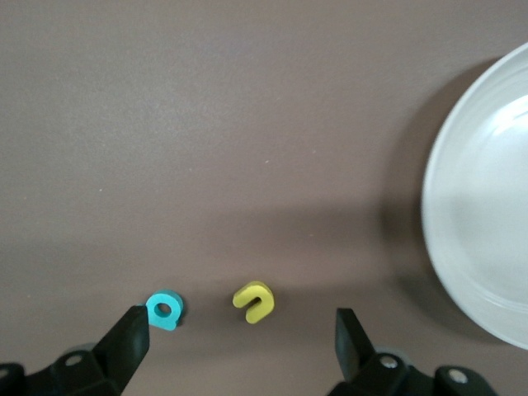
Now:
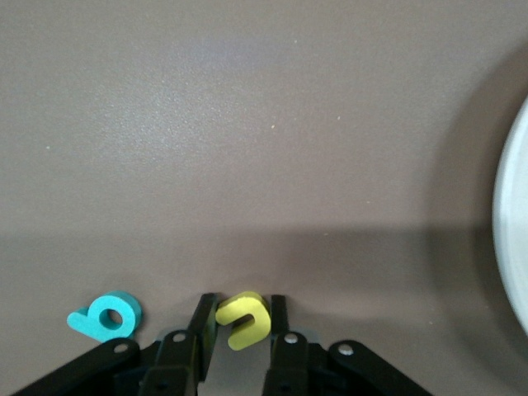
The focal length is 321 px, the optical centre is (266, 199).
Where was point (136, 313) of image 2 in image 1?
[180, 304]
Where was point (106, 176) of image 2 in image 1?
[143, 209]
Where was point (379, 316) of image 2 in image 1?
[350, 283]
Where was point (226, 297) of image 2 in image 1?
[242, 283]
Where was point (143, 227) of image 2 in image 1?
[175, 242]
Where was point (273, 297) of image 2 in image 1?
[275, 279]
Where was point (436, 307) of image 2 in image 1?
[388, 271]
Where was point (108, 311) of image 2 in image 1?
[159, 305]
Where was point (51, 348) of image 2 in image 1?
hidden
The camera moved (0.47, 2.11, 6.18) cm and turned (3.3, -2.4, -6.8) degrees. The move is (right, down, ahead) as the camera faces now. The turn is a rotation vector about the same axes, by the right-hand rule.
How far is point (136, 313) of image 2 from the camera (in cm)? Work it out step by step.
Same point in image 1: (180, 304)
Lens distortion: small
With the camera's turn undone = (180, 304) rotated by (-3.3, 2.4, 6.8) degrees = (180, 313)
Shift in x = 180 - 136 = 44 px
Pixels from centre = 180 - 266 = -86 px
Depth = (focal length × move right - pixels from centre × move ahead) / shift = (321 × 0.47 - (-86) × 6.18) / 44 = (150.87 - (-531.48)) / 44 = 682.35 / 44 = 15.5 cm
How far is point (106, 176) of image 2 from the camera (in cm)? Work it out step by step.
Same point in image 1: (143, 209)
Lens distortion: small
With the camera's turn undone = (143, 209) rotated by (-3.3, 2.4, 6.8) degrees = (157, 214)
Shift in x = 157 - 106 = 51 px
Pixels from centre = 157 - 266 = -109 px
Depth = (focal length × move right - pixels from centre × move ahead) / shift = (321 × 0.47 - (-109) × 6.18) / 51 = (150.87 - (-673.62)) / 51 = 824.49 / 51 = 16.2 cm
